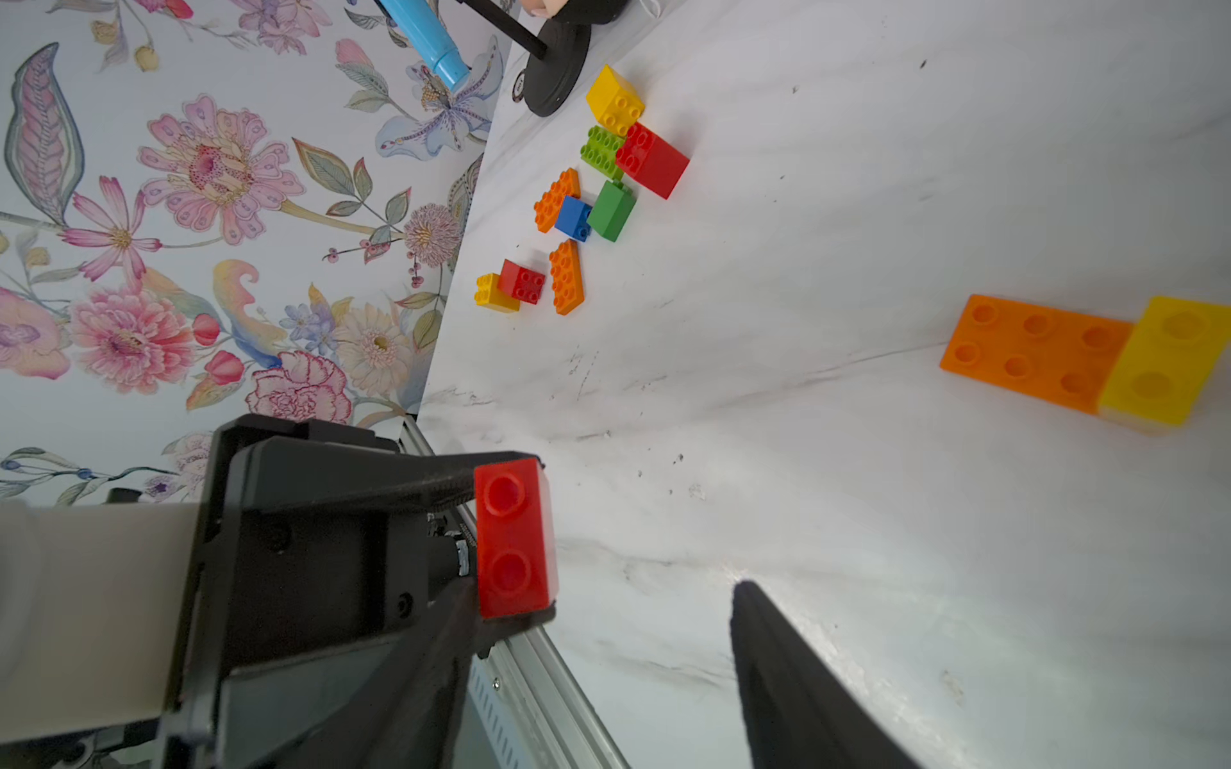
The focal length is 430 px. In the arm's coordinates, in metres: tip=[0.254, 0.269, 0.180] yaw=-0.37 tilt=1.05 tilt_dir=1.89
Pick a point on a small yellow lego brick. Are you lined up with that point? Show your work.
Small yellow lego brick: pixel (613, 100)
Spot straight below the gripper: (868, 553)
Gap right in the image ~ -0.129 m
Gap up in the image ~ 0.313 m
Image right, in the arm's axes = (cos(yaw), sin(yaw)) = (cos(-0.37), sin(-0.37)) = (0.932, -0.362)
Image up, in the arm's axes = (-sin(yaw), cos(yaw)) = (0.362, 0.932)
Move = gap right * image right + gap up * image up = -0.129 * (0.932, -0.362) + 0.313 * (0.362, 0.932) = (-0.007, 0.338) m
Target = tip + move = (0.254, 0.269) + (-0.007, 0.338) = (0.247, 0.607) m
Length of the move = sqrt((-0.007)**2 + 0.338**2) = 0.338 m
Lined up (within 0.02 m)? 0.338 >= 0.02, so no
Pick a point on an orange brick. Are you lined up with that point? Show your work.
Orange brick: pixel (1036, 350)
Spot straight below the gripper: (868, 553)
Gap right in the image ~ 0.071 m
Gap up in the image ~ 0.074 m
Image right, in the arm's axes = (cos(yaw), sin(yaw)) = (cos(-0.37), sin(-0.37)) = (0.932, -0.362)
Image up, in the arm's axes = (-sin(yaw), cos(yaw)) = (0.362, 0.932)
Move = gap right * image right + gap up * image up = 0.071 * (0.932, -0.362) + 0.074 * (0.362, 0.932) = (0.093, 0.043) m
Target = tip + move = (0.254, 0.269) + (0.093, 0.043) = (0.347, 0.312) m
Length of the move = sqrt(0.093**2 + 0.043**2) = 0.102 m
Lined up (within 0.02 m)? 0.102 >= 0.02, so no
